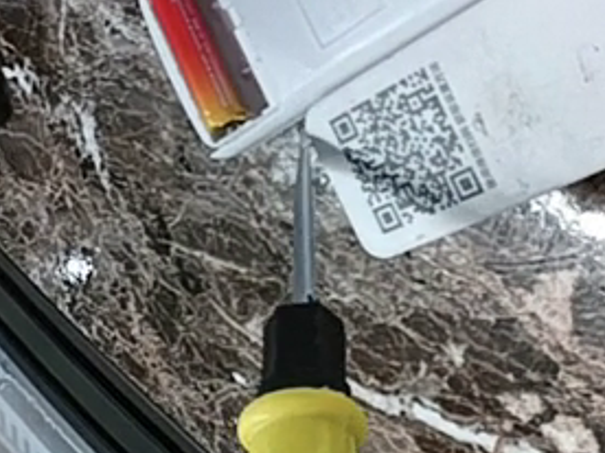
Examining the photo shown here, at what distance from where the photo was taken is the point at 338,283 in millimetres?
189

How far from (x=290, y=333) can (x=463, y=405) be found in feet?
0.257

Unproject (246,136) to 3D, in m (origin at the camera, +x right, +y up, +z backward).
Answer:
(-0.013, 0.021, -0.175)

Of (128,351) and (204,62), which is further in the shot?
(128,351)

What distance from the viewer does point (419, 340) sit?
0.587 feet

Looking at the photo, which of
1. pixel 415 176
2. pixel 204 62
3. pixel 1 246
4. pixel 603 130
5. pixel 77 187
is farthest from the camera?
pixel 1 246

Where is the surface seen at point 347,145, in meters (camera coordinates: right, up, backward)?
(0.009, 0.016, -0.148)

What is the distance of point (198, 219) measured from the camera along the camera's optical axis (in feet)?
0.706

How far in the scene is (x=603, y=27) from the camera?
0.109 m

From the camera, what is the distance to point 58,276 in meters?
0.277

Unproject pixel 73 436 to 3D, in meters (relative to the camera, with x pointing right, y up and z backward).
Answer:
(-0.099, -0.093, -0.309)

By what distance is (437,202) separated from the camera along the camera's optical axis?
0.139 m

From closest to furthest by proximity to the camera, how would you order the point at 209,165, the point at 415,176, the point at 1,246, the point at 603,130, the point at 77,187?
the point at 603,130 → the point at 415,176 → the point at 209,165 → the point at 77,187 → the point at 1,246

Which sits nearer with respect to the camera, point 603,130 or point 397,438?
point 603,130

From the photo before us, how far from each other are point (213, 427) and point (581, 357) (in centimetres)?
13.3

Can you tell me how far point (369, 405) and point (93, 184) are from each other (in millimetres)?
117

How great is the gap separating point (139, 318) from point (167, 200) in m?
0.051

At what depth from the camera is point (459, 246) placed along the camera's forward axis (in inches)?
6.44

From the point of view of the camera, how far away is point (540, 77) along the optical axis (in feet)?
0.388

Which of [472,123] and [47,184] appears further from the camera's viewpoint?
[47,184]

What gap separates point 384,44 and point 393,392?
93 millimetres

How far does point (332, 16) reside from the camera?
0.469 feet
